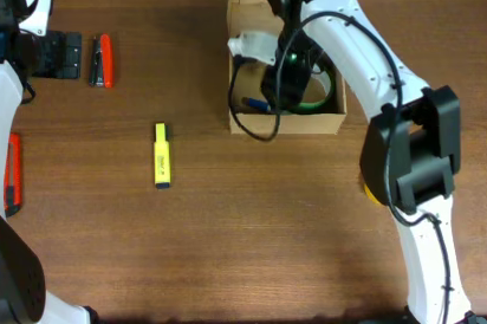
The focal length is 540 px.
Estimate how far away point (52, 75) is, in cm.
74.4
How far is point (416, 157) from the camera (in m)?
0.580
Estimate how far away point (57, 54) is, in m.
0.743
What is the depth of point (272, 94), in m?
0.808
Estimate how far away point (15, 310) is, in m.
0.451
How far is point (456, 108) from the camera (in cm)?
54.5
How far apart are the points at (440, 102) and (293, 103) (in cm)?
29.1
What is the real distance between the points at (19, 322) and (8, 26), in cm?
29.5
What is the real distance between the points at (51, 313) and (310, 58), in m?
0.463
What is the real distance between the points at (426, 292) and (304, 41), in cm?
35.2
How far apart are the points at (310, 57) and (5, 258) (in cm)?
48.4
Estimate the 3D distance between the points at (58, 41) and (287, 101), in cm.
33.8
